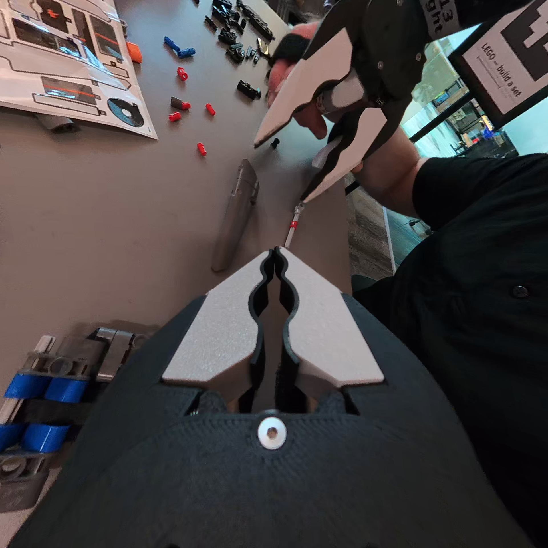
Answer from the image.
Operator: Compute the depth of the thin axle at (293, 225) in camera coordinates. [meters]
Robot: 0.232m
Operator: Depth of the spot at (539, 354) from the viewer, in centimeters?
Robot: 20.1cm
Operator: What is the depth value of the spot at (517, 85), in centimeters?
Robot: 57.3cm
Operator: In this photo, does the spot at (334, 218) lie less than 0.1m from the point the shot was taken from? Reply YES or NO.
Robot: NO
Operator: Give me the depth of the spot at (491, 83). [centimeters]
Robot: 60.1cm
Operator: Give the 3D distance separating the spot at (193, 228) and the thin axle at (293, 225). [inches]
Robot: 3.9in
